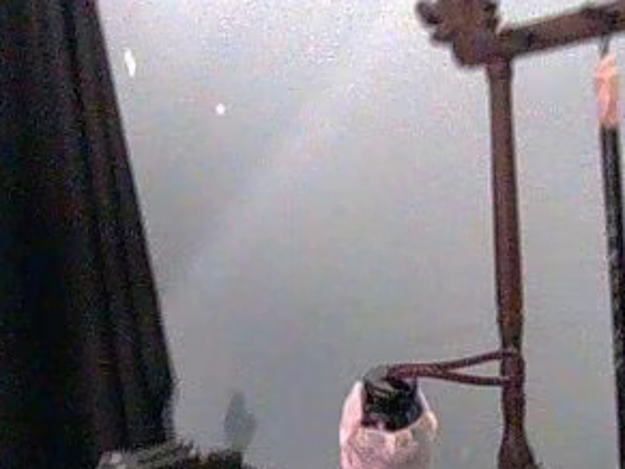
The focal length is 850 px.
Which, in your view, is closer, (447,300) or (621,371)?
(621,371)

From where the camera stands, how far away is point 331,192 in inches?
28.53

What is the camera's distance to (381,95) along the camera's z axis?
0.662 metres

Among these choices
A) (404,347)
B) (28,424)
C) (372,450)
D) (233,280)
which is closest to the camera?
(372,450)

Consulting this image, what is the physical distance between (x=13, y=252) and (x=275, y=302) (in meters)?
0.346

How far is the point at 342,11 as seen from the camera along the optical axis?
68.4 centimetres

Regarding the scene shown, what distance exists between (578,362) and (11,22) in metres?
0.750

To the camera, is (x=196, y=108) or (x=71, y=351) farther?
(x=71, y=351)

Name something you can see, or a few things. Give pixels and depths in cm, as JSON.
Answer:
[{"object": "whitish end cap", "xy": [385, 461], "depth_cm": 11.2}]

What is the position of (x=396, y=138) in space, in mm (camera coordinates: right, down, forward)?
(64, -72, 654)

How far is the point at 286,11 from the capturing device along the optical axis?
0.743 m

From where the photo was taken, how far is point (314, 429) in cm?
78.4

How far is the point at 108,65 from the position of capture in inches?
39.98

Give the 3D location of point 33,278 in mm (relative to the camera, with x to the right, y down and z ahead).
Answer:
(-320, 52, 977)

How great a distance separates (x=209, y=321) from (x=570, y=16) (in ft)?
2.044

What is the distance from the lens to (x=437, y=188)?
0.625 m

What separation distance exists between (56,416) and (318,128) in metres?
0.499

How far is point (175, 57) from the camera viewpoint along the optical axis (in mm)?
901
